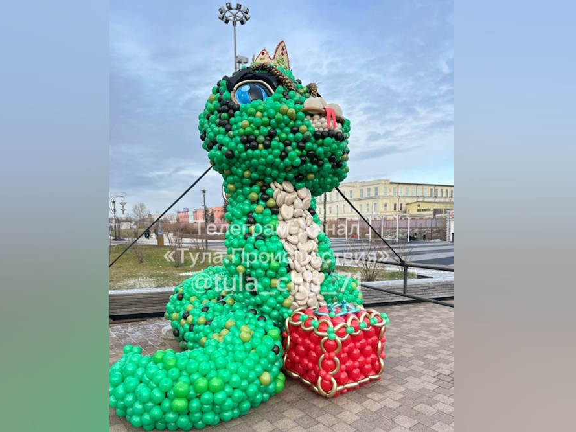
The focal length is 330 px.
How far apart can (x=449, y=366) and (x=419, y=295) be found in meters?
3.98

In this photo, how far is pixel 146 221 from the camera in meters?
14.1

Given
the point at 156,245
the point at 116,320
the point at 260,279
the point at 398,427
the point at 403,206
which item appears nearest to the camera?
the point at 398,427

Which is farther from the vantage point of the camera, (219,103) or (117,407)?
(219,103)

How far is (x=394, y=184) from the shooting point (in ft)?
86.7

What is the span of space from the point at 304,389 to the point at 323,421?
59 centimetres

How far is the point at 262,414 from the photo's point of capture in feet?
10.1

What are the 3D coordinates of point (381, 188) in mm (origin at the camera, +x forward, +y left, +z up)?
(25701, -7202, 2104)

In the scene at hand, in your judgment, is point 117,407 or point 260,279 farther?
point 260,279

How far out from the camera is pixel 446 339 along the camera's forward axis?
5.20m

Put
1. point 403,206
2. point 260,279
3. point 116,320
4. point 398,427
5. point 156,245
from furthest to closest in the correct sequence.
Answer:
point 403,206, point 156,245, point 116,320, point 260,279, point 398,427

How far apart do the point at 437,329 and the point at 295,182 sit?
3.77 m

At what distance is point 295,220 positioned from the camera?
391cm

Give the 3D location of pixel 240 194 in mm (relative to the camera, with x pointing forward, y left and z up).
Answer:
(3977, 572, 259)

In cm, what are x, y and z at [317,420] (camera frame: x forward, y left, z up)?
(295, -26, -182)

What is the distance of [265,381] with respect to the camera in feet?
10.1

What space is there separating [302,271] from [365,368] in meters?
1.21

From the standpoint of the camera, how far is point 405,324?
5988 millimetres

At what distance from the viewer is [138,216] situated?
13415 millimetres

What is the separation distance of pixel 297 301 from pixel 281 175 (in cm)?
144

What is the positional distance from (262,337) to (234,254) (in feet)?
3.21

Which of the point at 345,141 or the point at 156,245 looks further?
the point at 156,245

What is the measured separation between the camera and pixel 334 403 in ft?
10.6
